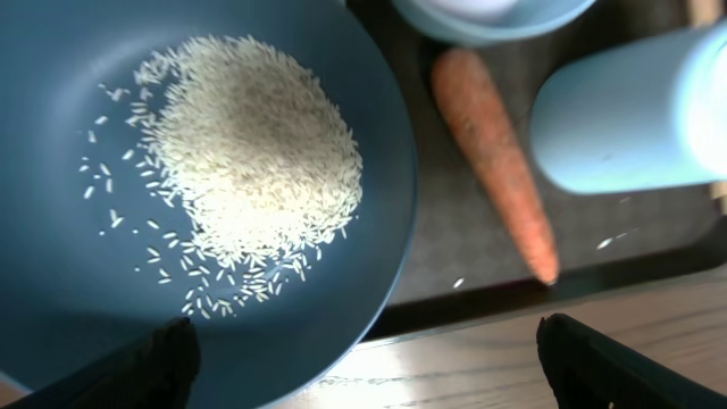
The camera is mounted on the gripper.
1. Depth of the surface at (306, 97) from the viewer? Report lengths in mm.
187 millimeters.
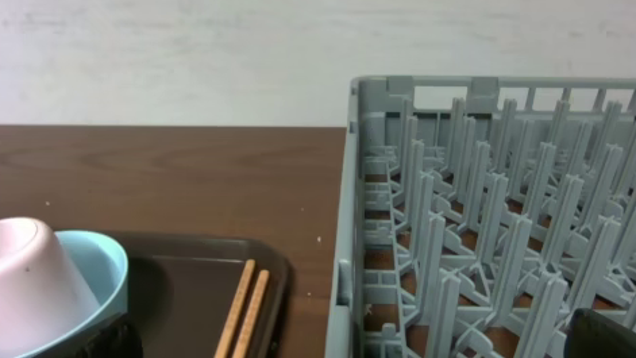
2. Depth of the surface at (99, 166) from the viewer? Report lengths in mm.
537 millimeters.
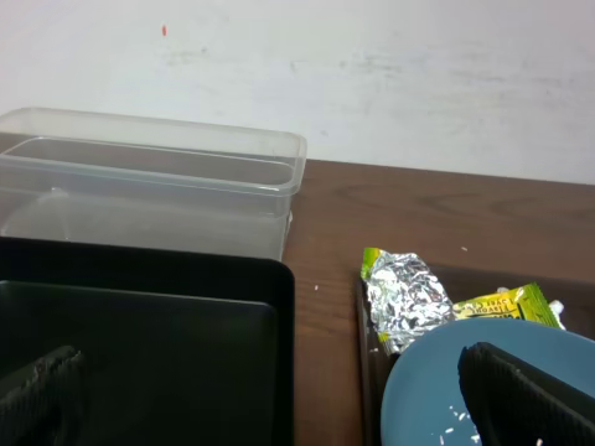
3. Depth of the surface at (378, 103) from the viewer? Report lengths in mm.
577 millimeters.
